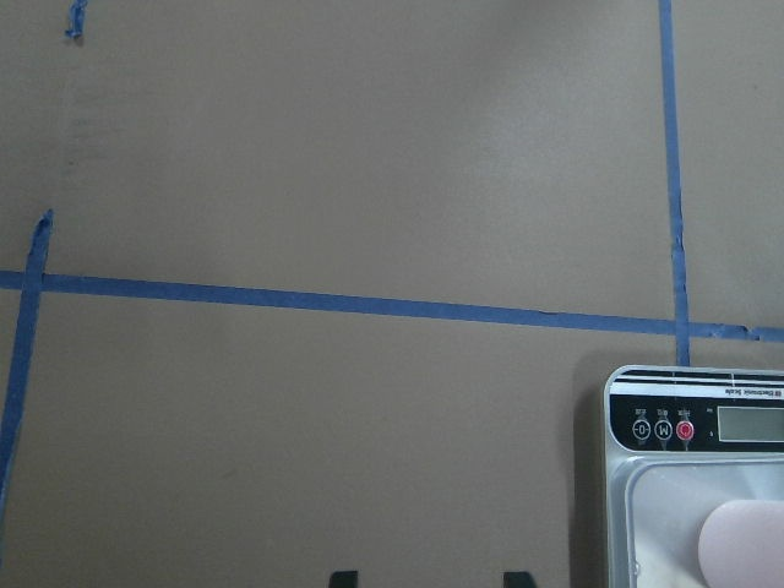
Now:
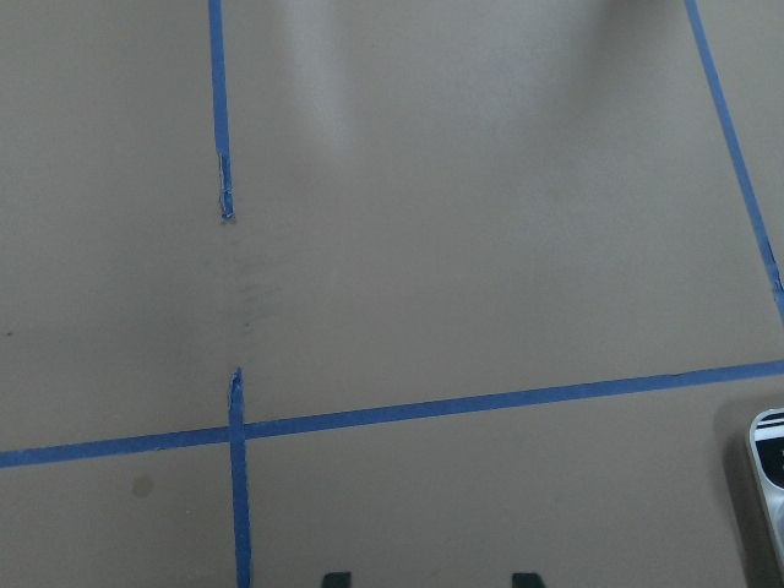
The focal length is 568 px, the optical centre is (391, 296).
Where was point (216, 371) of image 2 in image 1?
[22, 208]
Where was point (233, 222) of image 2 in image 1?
[79, 43]
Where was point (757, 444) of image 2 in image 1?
[611, 397]
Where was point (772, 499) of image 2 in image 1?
[612, 457]
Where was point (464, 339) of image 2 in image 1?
[323, 230]
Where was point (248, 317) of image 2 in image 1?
[73, 155]
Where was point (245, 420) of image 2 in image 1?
[46, 270]
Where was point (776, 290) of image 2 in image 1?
[675, 247]
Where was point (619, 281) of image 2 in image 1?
[509, 202]
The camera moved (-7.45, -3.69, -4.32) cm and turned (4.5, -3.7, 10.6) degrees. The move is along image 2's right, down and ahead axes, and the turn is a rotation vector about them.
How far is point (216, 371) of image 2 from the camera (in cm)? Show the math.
In image 1: (22, 208)
Lens distortion: small
With the camera's turn undone = (22, 208) rotated by (-4.5, 3.7, -10.6) degrees = (68, 318)
Parallax in x = 68 - 216 = -148 px
Pixels from centre = 68 - 391 = -323 px
Depth = (focal length · move right - pixels from centre · move ahead) / parallax = (568 · (-7.45) - (-323) · (-4.32)) / (-148) = (-4231.6 - 1395.36) / (-148) = -5626.96 / (-148) = 38.0 cm
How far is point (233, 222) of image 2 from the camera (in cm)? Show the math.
In image 1: (79, 43)
Lens distortion: small
With the camera's turn undone = (79, 43) rotated by (-4.5, 3.7, -10.6) degrees = (98, 156)
Parallax in x = 98 - 233 = -135 px
Pixels from centre = 98 - 391 = -293 px
Depth = (focal length · move right - pixels from centre · move ahead) / parallax = (568 · (-7.45) - (-293) · (-4.32)) / (-135) = (-4231.6 - 1265.76) / (-135) = -5497.36 / (-135) = 40.7 cm
